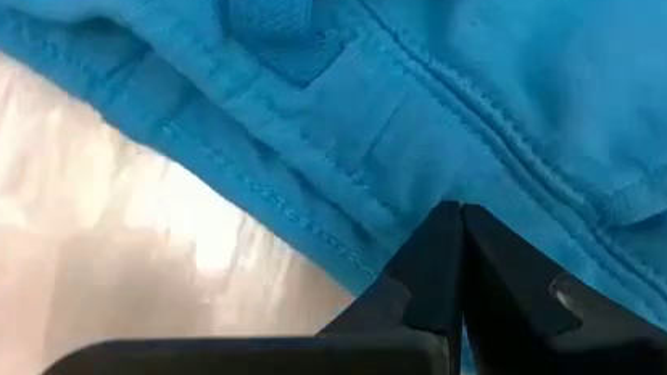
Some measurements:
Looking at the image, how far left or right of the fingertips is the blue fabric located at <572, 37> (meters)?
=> Around 0.030 m right.
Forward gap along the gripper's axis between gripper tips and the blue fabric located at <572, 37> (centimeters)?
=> 3.3 cm forward.
